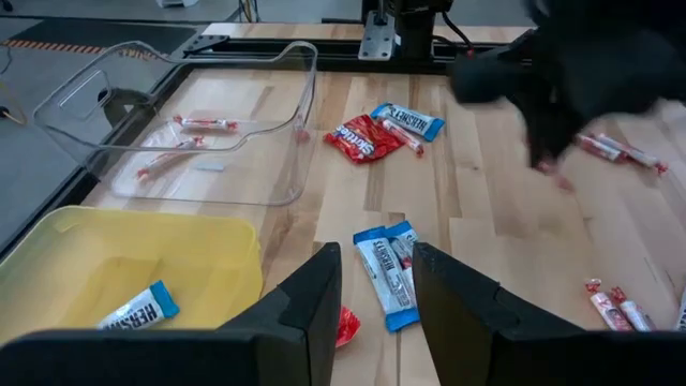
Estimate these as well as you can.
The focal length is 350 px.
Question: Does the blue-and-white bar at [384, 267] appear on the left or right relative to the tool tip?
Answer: right

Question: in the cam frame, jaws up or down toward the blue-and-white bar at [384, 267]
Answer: down

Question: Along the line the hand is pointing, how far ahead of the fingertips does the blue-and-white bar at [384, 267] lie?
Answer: 16.5 centimetres

